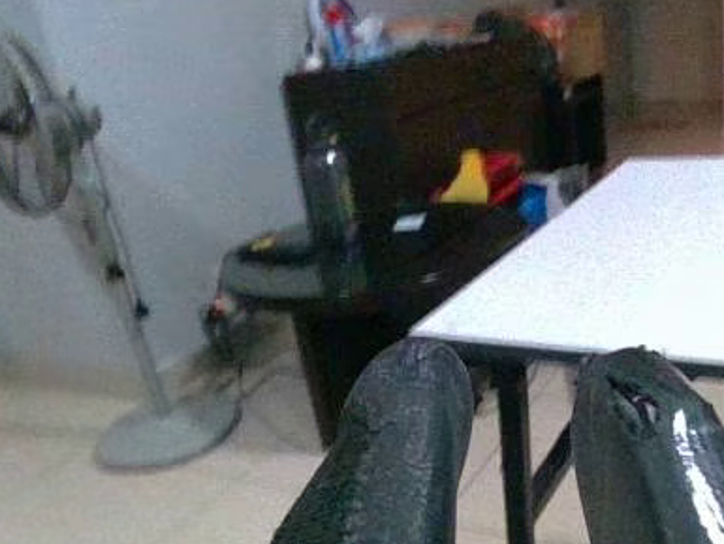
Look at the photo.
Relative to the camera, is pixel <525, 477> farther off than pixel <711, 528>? Yes
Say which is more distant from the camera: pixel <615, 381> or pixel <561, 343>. It's pixel <561, 343>.
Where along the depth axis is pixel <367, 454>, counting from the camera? I'd estimate 6.9 centimeters.
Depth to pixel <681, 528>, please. 6.1 centimeters from the camera.
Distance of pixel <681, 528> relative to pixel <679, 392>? Around 1.7 centimeters, point to point.
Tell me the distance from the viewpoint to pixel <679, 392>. The depth is 7.3 centimeters.
